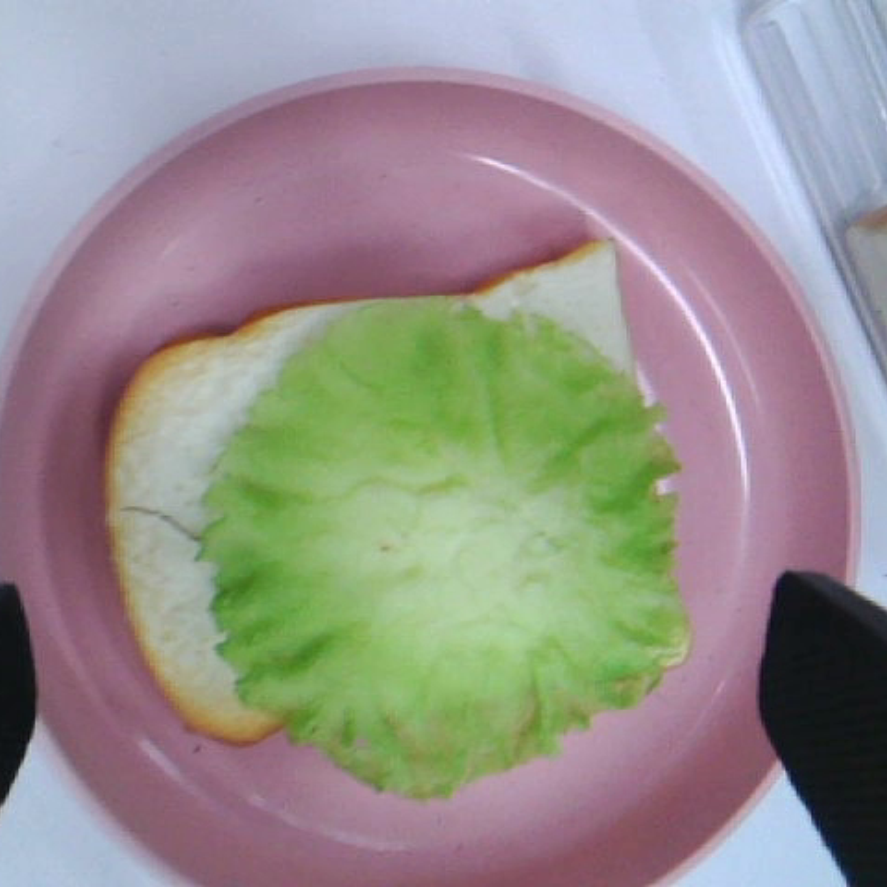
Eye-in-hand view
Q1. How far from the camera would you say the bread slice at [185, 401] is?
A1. The distance from the camera to the bread slice at [185, 401] comes out to 20.6 cm.

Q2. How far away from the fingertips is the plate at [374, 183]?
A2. The separation between the fingertips and the plate measures 13.5 cm.

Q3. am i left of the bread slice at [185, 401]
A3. no

